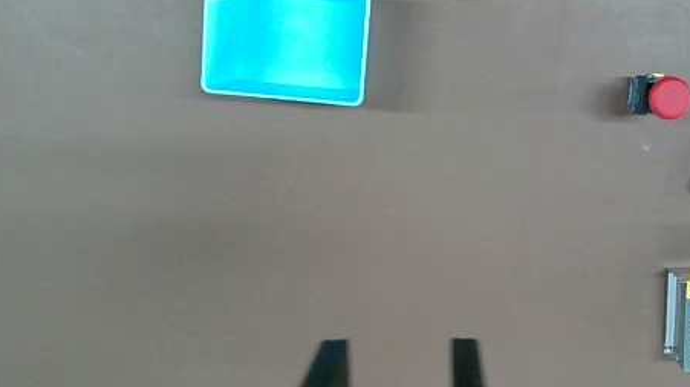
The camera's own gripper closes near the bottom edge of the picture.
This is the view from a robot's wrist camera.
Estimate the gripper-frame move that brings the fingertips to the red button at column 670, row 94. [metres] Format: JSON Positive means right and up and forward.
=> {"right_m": 0.217, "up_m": 0.080, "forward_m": 0.368}
